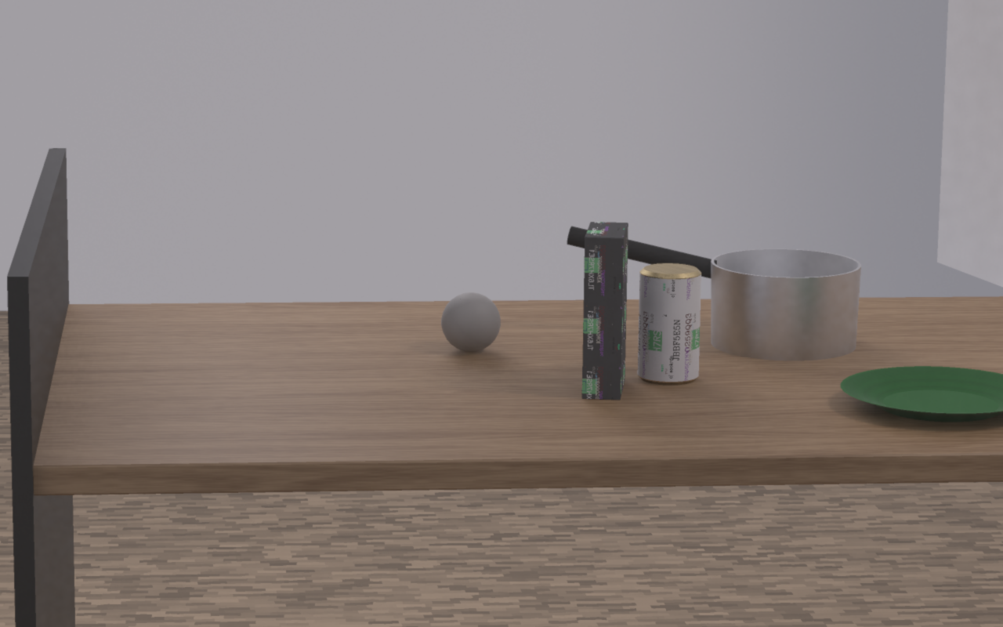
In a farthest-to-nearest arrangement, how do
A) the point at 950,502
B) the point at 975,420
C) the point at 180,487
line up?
the point at 950,502 → the point at 975,420 → the point at 180,487

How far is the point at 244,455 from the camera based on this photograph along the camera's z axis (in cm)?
291.2

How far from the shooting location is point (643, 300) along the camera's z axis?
321.3 cm

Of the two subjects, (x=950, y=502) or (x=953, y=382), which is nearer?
(x=953, y=382)

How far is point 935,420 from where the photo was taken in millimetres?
3074

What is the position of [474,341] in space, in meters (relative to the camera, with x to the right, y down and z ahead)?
(-0.030, 0.031, 3.336)

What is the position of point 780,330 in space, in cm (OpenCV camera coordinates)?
(31.1, 1.9, 333.2)

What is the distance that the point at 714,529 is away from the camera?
5.873 meters

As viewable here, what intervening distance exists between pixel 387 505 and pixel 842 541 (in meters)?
0.915

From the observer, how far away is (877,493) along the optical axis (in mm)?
6145

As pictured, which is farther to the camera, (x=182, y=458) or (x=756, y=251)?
(x=756, y=251)

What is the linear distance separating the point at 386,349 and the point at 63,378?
375mm

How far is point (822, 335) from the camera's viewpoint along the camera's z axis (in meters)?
3.342

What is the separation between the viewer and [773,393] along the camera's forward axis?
318.7cm

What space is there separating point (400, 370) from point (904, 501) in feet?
9.766

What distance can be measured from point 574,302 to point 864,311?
34.9cm

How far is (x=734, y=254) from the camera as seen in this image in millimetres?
3461
